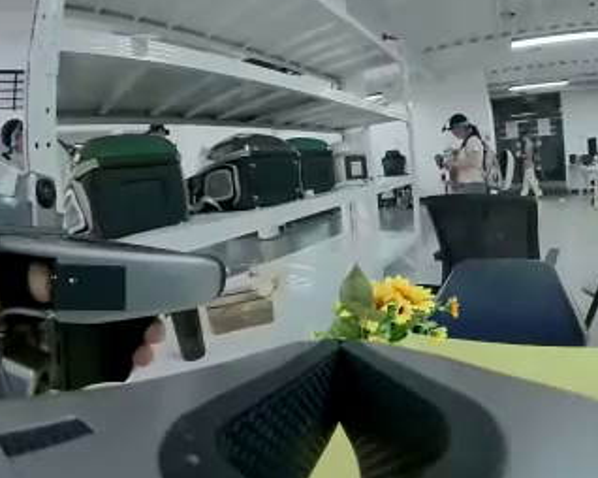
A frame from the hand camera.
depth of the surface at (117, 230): 62cm.
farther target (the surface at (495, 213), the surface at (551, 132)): The surface at (551, 132).
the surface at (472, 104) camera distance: 436cm.
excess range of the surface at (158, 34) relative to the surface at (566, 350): 64cm.
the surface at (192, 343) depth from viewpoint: 74cm.
